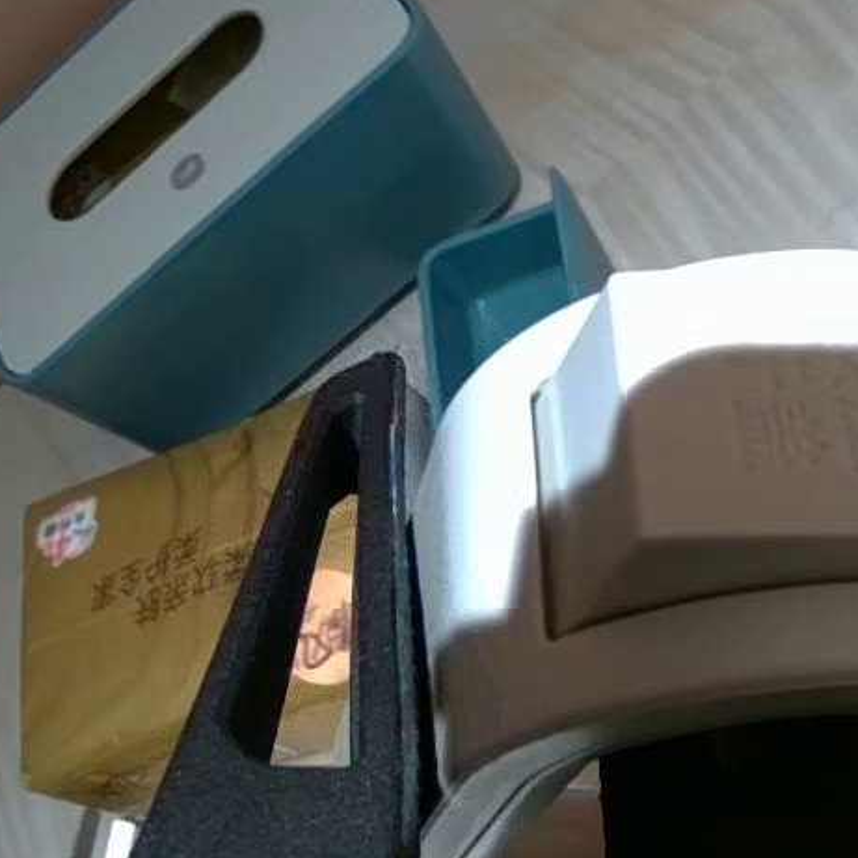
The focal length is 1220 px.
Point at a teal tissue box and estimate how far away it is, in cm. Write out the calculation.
Location: (211, 190)
Edges: (15, 384), (416, 3)
Size in pixels = √((416 − 15)² + (384 − 3)²) = 553 px
Actual size ≈ 16.6 cm
Distance = focal length × actual size / size in pixels = 1220 × 16.6 / 553 = 36.6 cm
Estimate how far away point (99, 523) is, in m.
0.37
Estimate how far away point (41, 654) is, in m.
0.37
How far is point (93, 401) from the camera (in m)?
0.39
